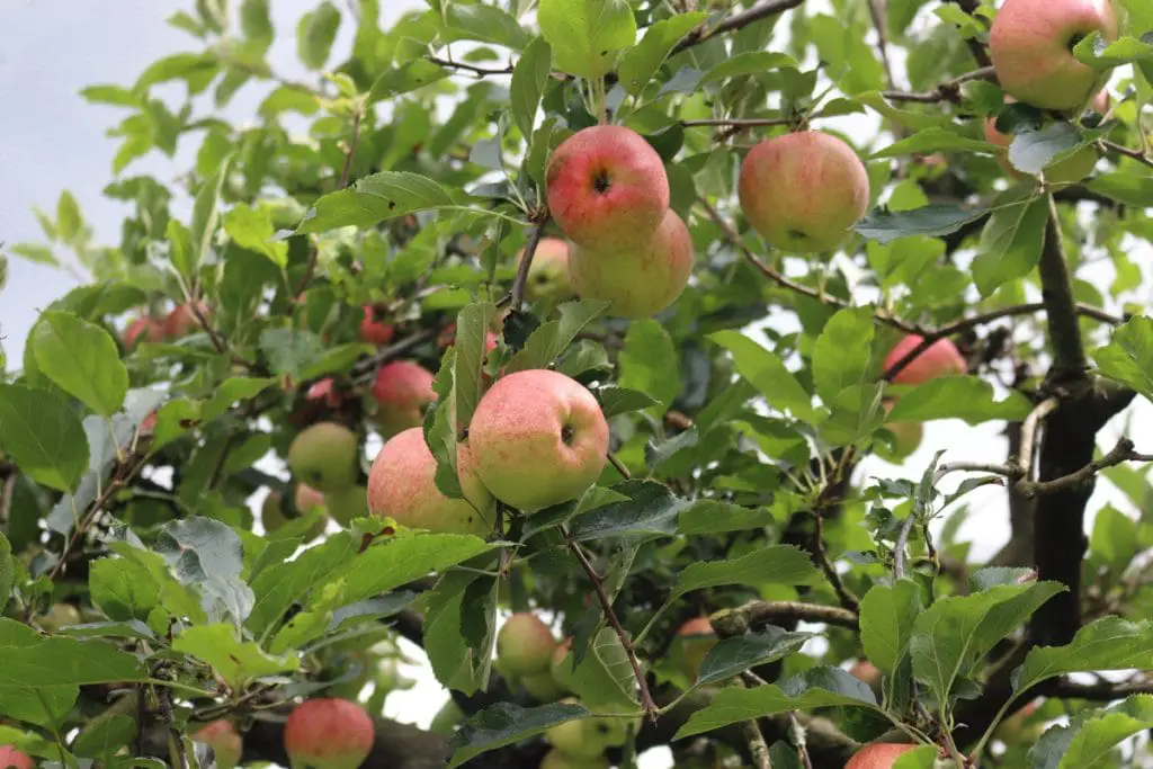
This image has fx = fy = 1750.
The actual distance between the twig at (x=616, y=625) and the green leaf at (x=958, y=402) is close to 10.7 inches.
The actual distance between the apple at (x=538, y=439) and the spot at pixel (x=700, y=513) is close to 4.4 inches.
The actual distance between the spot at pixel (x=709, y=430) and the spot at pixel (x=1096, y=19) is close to 13.0 inches.
